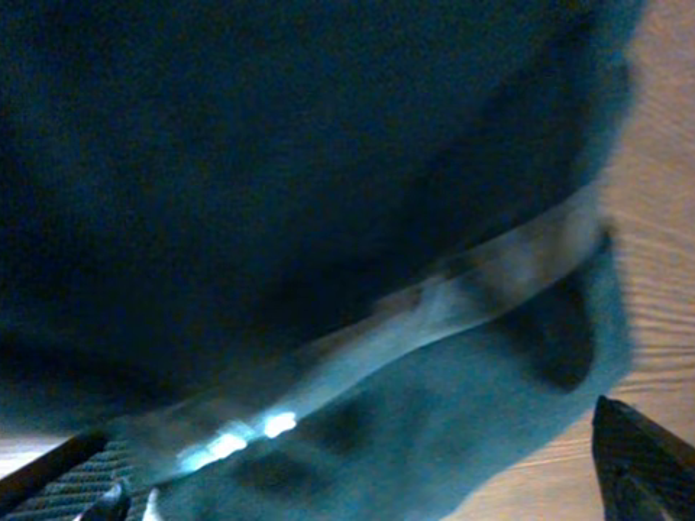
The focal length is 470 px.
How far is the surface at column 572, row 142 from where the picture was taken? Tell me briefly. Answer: It's about 11.6cm away.
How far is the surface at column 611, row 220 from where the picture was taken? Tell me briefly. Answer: It's about 13.8cm away.
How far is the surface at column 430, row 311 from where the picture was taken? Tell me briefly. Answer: It's about 11.9cm away.
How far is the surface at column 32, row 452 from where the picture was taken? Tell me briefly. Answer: It's about 9.0cm away.
